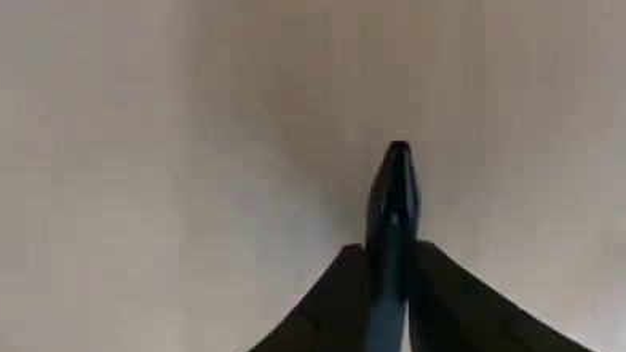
Camera-to-point 45,39 range?
Answer:
About 9.3 cm
Camera-to-point 217,4 range?
Answer:
About 9.0 cm
Camera-to-point 15,69 range?
Answer:
About 9.6 cm
